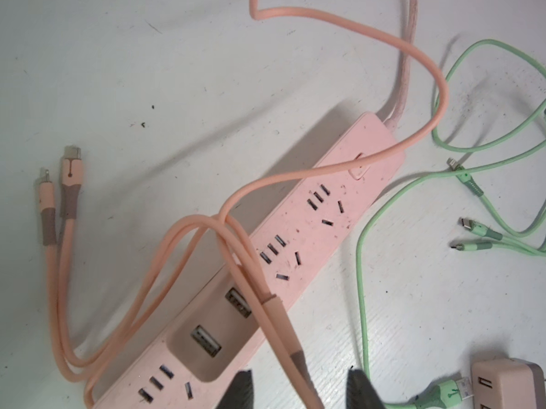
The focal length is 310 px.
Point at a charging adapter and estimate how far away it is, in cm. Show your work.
Position in the image: (507, 381)
Edges: (474, 398), (544, 391)
Span in pixels = √((544 - 474)² + (398 - 391)²) = 70 px
Physical span ≈ 5.0 cm
Distance from the camera = focal length × physical span / span in pixels = 310 × 5.0 / 70 = 22.1 cm
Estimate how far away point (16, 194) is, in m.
0.166
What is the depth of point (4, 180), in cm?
16.5
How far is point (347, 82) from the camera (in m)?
0.248
